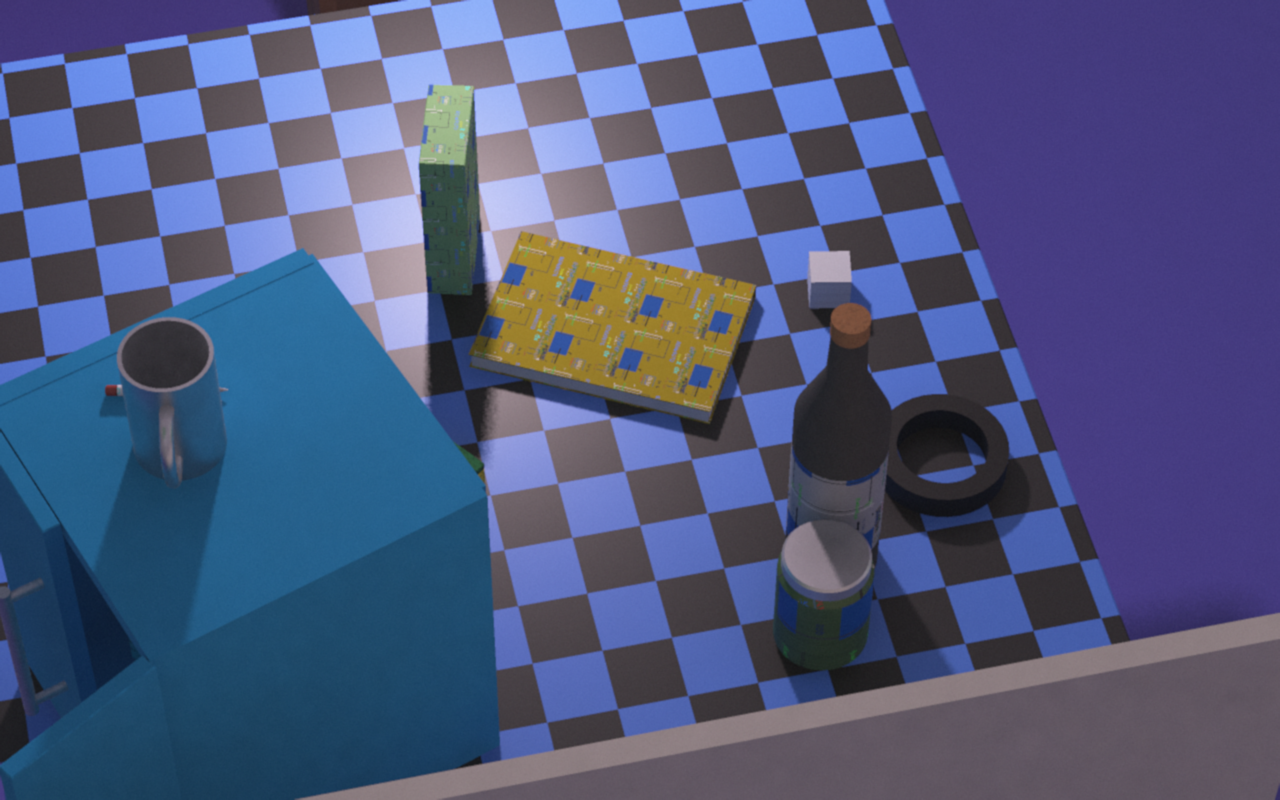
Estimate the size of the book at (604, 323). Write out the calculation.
Actual size: about 21.4 cm
Edge pixels: (493, 297), (734, 354)
Size in pixels = sqrt((734 - 493)^2 + (354 - 297)^2) = 248 px
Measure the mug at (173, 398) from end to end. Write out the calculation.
Actual size: about 11.8 cm
Edge pixels: (158, 318), (188, 479)
Size in pixels = sqrt((188 - 158)^2 + (479 - 318)^2) = 164 px
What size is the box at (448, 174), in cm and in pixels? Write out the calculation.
Actual size: about 18.6 cm
Edge pixels: (444, 85), (454, 293)
Size in pixels = sqrt((454 - 444)^2 + (293 - 85)^2) = 208 px
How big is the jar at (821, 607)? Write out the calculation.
Actual size: about 12.4 cm
Edge pixels: (815, 669), (830, 520)
Size in pixels = sqrt((830 - 815)^2 + (669 - 520)^2) = 150 px
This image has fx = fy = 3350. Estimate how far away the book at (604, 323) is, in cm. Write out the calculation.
Depth = focal length * actual size / size in pixels = 3350 * 21.4 / 248 = 289.1 cm
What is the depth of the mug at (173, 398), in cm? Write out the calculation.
Depth = focal length * actual size / size in pixels = 3350 * 11.8 / 164 = 241.0 cm
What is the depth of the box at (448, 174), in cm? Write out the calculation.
Depth = focal length * actual size / size in pixels = 3350 * 18.6 / 208 = 299.6 cm
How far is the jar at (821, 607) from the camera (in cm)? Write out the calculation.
Depth = focal length * actual size / size in pixels = 3350 * 12.4 / 150 = 276.9 cm
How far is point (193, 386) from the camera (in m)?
2.290
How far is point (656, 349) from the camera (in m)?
2.836
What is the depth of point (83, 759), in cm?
226.4
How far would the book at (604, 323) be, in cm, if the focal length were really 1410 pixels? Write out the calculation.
Depth = focal length * actual size / size in pixels = 1410 * 21.4 / 248 = 121.7 cm
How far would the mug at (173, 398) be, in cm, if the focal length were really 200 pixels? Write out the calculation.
Depth = focal length * actual size / size in pixels = 200 * 11.8 / 164 = 14.4 cm
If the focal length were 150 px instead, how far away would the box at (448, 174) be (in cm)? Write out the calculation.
Depth = focal length * actual size / size in pixels = 150 * 18.6 / 208 = 13.4 cm
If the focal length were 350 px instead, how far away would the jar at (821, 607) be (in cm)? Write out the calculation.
Depth = focal length * actual size / size in pixels = 350 * 12.4 / 150 = 28.9 cm
